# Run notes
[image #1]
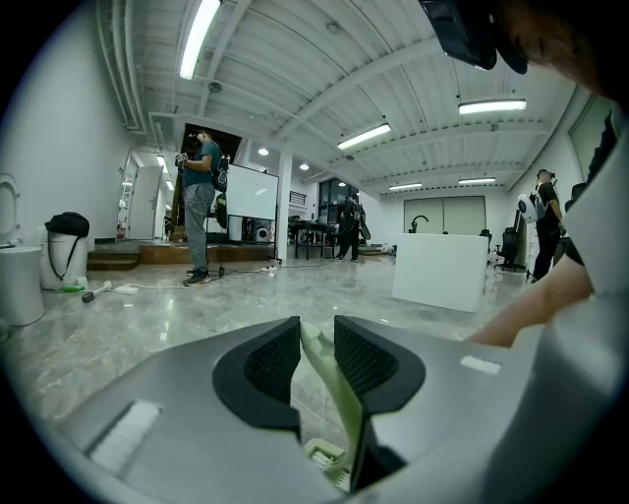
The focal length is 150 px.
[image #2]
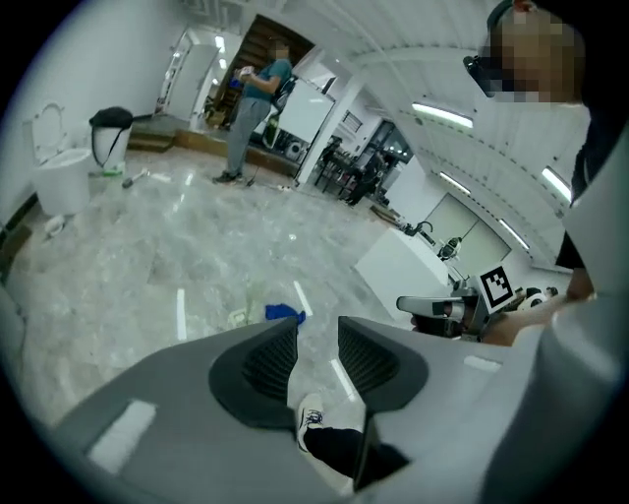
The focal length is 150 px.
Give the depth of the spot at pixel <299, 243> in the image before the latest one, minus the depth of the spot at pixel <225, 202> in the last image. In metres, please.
2.48 m
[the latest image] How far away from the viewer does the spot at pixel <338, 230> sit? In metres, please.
roughly 2.11 m
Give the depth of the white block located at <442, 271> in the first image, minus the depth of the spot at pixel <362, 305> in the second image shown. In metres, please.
-0.27 m
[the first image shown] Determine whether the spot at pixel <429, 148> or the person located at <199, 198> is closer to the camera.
the person located at <199, 198>
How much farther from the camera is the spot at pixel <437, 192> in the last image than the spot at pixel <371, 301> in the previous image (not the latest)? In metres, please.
3.94 m
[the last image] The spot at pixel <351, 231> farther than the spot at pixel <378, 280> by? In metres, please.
roughly 0.98 m
